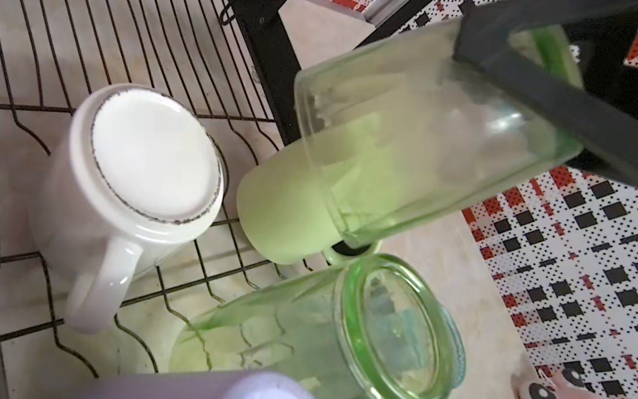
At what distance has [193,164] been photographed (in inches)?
7.82

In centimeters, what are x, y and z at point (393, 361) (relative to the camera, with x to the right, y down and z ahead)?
(2.6, 5.8, 16.5)

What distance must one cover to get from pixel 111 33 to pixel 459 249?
0.543 meters

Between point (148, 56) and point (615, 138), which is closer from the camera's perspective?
point (615, 138)

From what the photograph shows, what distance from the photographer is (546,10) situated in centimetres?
14.5

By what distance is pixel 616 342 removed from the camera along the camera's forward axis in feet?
2.256

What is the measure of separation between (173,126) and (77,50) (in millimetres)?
167

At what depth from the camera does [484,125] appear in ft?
0.519

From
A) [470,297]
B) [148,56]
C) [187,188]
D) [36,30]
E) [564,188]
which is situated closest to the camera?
[187,188]

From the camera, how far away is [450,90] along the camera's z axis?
0.158 metres

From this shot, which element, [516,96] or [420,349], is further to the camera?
[420,349]

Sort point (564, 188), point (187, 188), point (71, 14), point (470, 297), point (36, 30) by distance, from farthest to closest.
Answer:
point (564, 188), point (470, 297), point (71, 14), point (36, 30), point (187, 188)

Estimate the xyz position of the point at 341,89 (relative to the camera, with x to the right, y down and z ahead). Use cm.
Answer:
(0.7, -4.0, 16.6)

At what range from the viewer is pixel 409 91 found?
0.160m

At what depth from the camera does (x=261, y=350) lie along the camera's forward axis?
189mm

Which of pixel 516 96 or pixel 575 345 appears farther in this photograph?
pixel 575 345

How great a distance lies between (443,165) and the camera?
0.164 meters

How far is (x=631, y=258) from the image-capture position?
0.670 meters

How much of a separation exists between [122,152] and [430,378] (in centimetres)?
15.9

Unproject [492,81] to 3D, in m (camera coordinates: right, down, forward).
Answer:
(0.055, -0.037, 0.151)

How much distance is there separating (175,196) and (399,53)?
11.1cm

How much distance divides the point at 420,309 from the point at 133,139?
0.148 metres

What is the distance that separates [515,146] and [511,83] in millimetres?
22
